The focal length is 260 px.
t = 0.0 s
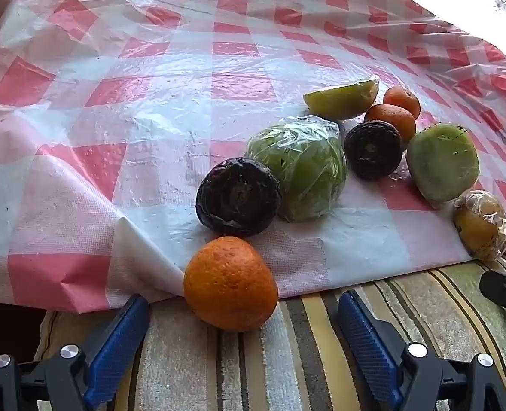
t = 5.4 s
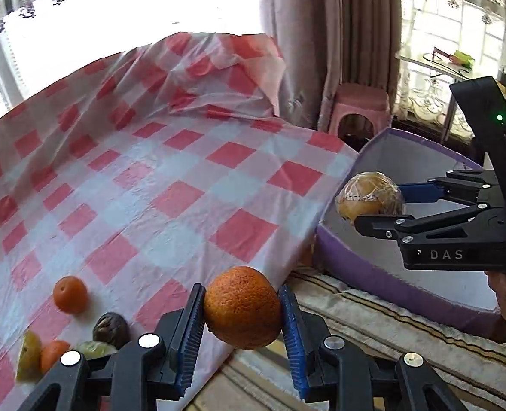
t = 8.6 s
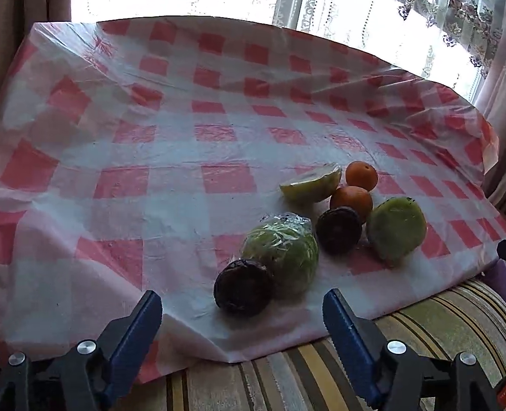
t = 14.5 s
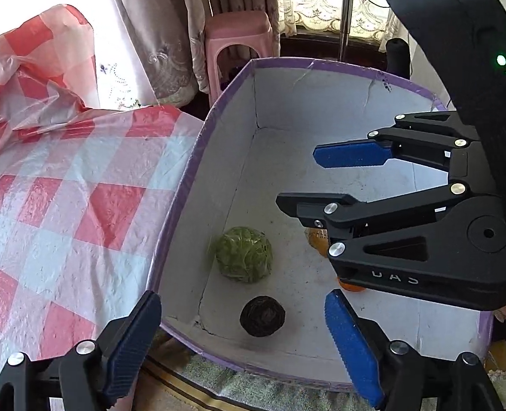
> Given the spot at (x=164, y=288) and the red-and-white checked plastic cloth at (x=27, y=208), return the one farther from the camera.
Of the spot at (x=164, y=288) and the red-and-white checked plastic cloth at (x=27, y=208), the more distant from the viewpoint is the red-and-white checked plastic cloth at (x=27, y=208).
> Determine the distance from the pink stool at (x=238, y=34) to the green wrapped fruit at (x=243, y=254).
The pink stool at (x=238, y=34) and the green wrapped fruit at (x=243, y=254) sit about 0.98 m from each other.
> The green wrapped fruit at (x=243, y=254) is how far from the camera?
From the lens, the green wrapped fruit at (x=243, y=254) is about 0.25 m away.
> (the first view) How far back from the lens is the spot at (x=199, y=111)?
The spot at (x=199, y=111) is at a depth of 0.19 m.
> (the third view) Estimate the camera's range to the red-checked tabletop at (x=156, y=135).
The red-checked tabletop at (x=156, y=135) is at a depth of 0.34 m.
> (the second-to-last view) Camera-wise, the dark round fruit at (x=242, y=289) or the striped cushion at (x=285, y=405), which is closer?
Depth-wise, of the dark round fruit at (x=242, y=289) and the striped cushion at (x=285, y=405), the nearer is the striped cushion.
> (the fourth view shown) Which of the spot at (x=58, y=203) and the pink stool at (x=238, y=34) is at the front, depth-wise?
Of the spot at (x=58, y=203) and the pink stool at (x=238, y=34), the shallower in depth is the spot at (x=58, y=203).
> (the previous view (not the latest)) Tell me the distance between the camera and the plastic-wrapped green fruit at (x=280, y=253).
The plastic-wrapped green fruit at (x=280, y=253) sits 0.18 m from the camera.
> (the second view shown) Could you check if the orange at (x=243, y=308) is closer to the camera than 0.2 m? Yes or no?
Yes.
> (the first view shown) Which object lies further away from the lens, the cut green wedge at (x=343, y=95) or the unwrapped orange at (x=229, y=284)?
Comparing how far the cut green wedge at (x=343, y=95) and the unwrapped orange at (x=229, y=284) are from the camera, the farther is the cut green wedge.
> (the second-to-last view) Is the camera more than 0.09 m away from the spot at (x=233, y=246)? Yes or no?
Yes.
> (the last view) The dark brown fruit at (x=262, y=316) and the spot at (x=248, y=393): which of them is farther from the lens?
Of the pair the dark brown fruit at (x=262, y=316) and the spot at (x=248, y=393), the one farther out is the dark brown fruit at (x=262, y=316).
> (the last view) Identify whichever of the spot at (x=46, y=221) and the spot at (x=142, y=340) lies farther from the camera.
Measured from the camera, the farther of the spot at (x=46, y=221) and the spot at (x=142, y=340) is the spot at (x=46, y=221).
